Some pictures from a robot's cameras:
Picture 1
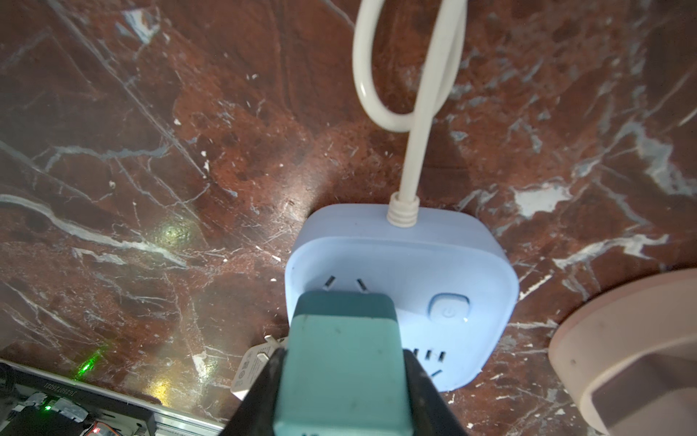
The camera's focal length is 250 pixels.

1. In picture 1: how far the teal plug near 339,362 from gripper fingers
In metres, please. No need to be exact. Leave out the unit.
0.02
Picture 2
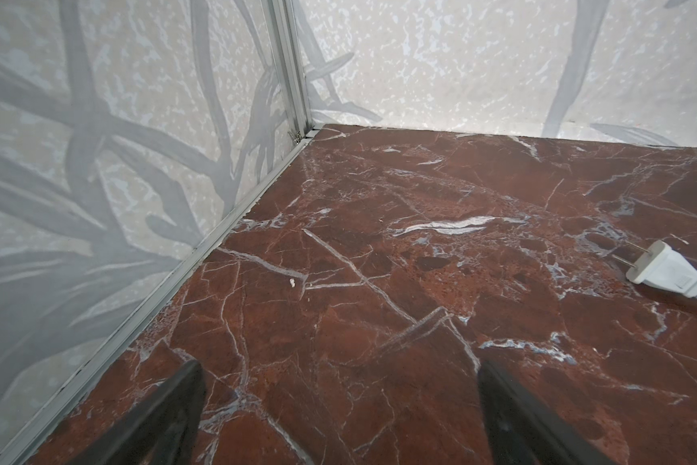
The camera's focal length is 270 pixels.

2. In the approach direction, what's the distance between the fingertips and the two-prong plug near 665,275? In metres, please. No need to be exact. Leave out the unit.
0.09
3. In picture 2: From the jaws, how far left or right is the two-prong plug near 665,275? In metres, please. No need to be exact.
right by 0.23
